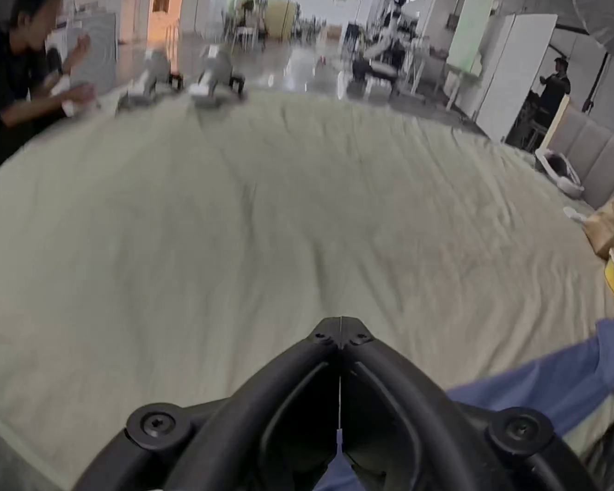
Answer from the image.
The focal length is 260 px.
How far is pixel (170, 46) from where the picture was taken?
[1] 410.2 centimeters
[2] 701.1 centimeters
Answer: 1
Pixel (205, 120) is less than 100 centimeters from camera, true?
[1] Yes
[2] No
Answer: 1
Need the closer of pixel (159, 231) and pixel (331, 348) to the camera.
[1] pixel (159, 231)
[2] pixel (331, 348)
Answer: 2
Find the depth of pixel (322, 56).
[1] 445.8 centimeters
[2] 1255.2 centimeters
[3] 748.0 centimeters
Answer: 1
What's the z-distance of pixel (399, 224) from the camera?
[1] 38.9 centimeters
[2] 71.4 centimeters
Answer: 1
